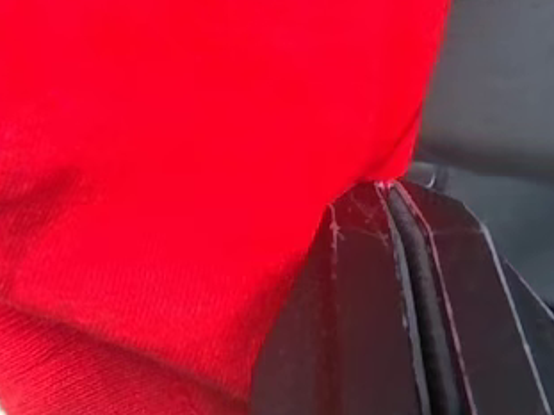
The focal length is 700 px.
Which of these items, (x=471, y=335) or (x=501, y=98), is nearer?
(x=471, y=335)

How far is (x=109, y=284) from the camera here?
86 mm

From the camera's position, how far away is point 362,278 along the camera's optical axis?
0.232ft

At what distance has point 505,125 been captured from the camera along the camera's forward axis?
0.27 meters

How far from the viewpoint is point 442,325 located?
6.8 centimetres

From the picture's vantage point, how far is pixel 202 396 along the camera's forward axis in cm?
8.9

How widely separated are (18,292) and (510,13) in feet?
0.77

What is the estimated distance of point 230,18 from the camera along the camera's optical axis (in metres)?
0.10

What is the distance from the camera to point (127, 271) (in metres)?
0.09

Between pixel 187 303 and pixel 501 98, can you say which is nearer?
pixel 187 303

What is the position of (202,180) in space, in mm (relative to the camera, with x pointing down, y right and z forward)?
(-4, -10, 93)

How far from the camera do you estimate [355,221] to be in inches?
3.14

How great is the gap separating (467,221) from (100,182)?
0.147 feet

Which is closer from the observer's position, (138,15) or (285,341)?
(285,341)

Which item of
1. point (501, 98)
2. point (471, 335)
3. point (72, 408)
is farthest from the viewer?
point (501, 98)

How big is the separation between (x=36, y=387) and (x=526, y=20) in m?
0.23

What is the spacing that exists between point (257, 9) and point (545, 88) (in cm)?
17.9

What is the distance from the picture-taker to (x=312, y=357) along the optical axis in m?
0.07

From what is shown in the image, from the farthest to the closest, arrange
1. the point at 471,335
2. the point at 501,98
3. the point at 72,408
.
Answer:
1. the point at 501,98
2. the point at 72,408
3. the point at 471,335

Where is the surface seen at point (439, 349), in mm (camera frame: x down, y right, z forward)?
(13, 15, 66)

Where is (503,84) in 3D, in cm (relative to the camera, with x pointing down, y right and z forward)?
(-4.8, 8.8, 26.7)

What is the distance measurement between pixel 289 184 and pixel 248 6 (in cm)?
2.9

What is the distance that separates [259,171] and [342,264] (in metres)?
0.03
